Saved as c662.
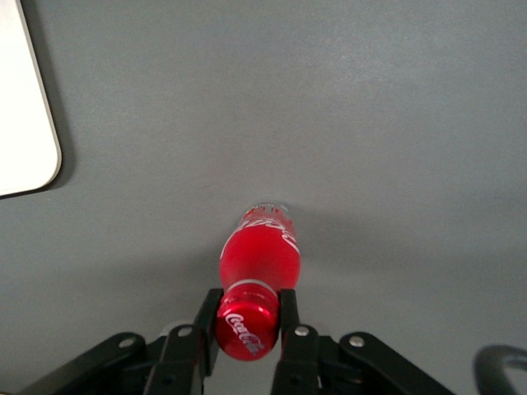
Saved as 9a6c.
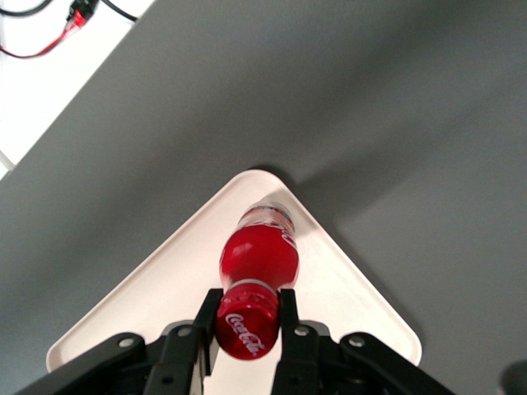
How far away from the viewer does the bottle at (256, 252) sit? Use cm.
around 17.0cm
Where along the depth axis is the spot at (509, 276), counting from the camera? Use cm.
around 29.8cm
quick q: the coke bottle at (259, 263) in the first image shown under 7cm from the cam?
no
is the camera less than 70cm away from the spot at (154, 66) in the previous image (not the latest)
yes
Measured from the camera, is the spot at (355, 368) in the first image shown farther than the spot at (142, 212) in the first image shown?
no
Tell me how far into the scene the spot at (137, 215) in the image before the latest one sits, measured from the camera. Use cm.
around 30.8cm
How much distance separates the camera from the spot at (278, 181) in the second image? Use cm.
around 30.3cm
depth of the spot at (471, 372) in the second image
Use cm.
around 31.6cm
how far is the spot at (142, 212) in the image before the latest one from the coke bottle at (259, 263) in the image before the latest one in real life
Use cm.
around 18.8cm
